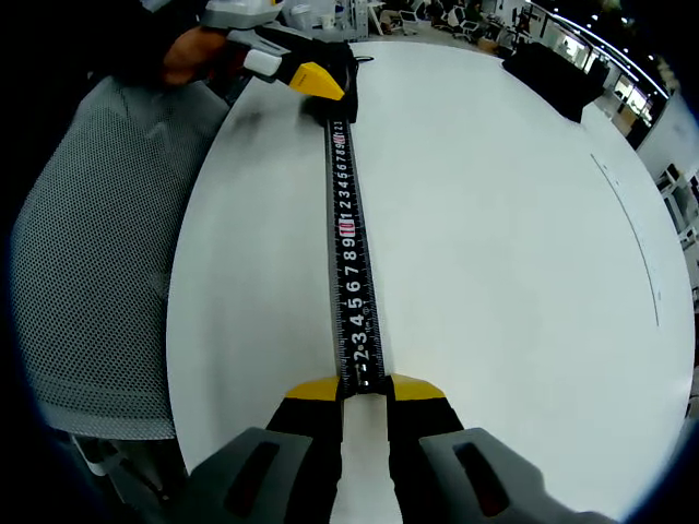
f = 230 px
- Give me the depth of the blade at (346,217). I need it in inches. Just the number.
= 5.9
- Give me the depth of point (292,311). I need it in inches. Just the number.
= 5.6
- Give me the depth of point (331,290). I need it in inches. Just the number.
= 5.5
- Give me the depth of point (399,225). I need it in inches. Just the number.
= 6.4
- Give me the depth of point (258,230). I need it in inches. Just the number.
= 6.5
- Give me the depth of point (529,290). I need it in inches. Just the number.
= 5.5
